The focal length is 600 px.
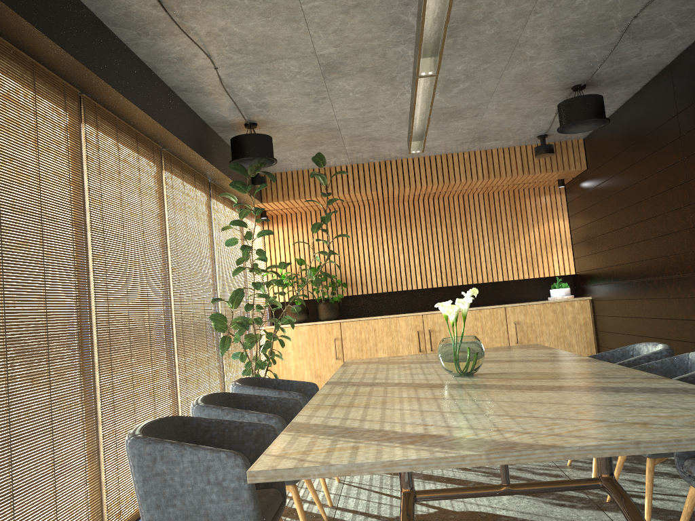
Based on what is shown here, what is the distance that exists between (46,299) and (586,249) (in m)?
7.46

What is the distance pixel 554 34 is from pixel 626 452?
4049 millimetres

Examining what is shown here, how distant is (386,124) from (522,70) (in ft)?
5.83

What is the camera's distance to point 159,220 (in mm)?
5396

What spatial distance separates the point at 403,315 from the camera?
899 cm

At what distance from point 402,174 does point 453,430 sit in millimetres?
7345

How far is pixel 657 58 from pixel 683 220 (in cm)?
157

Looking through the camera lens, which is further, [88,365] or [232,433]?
[88,365]

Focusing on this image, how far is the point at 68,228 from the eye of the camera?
3.85 meters

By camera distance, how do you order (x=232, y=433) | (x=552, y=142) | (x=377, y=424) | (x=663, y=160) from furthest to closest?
(x=552, y=142)
(x=663, y=160)
(x=232, y=433)
(x=377, y=424)

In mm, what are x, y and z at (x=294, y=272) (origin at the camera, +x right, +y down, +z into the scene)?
(-855, 193, 9781)

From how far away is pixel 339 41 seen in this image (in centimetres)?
470

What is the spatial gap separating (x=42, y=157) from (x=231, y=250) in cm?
416

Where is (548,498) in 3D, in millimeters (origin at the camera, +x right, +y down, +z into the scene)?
(1373, 1627, 4106)

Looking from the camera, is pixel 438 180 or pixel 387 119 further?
pixel 438 180

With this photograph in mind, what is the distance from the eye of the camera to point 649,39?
5.21 meters

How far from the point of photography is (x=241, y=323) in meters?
6.39

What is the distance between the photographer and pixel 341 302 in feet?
32.4

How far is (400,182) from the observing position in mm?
8615

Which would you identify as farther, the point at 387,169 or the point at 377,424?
the point at 387,169

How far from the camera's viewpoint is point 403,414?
103 inches

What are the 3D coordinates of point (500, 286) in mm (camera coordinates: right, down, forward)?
(2470, 422, 9713)

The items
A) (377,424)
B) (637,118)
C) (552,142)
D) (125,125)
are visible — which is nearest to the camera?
(377,424)
